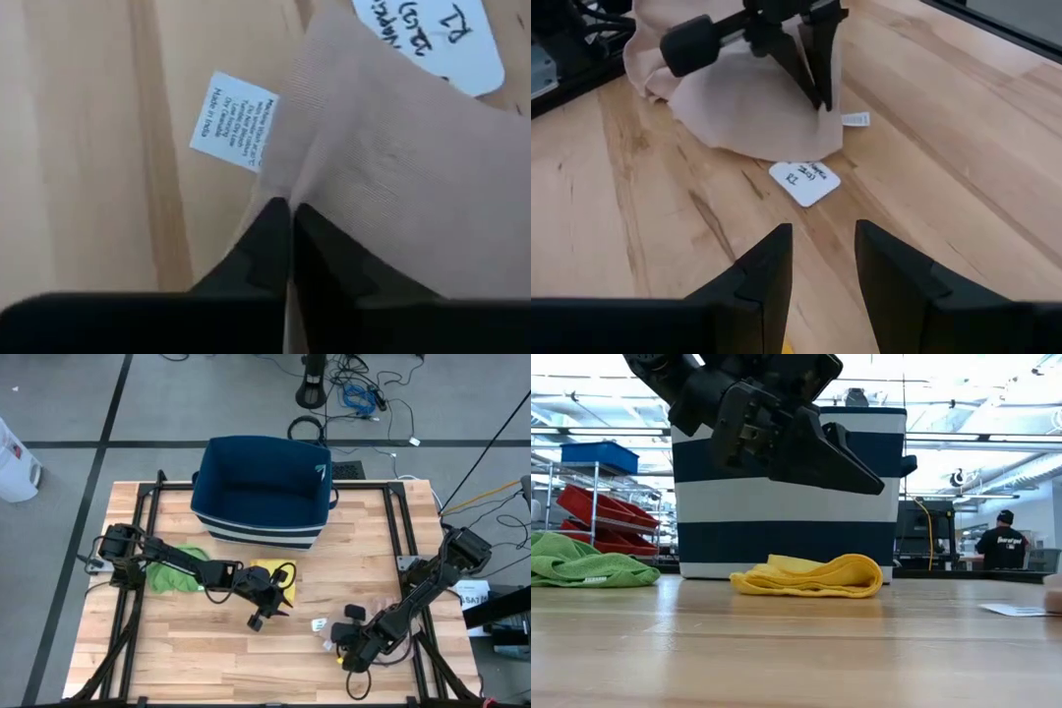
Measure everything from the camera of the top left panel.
| depth of the white care label near (234, 120) (mm) | 102 |
| the white care label near (234, 120) measured width (mm) | 21 |
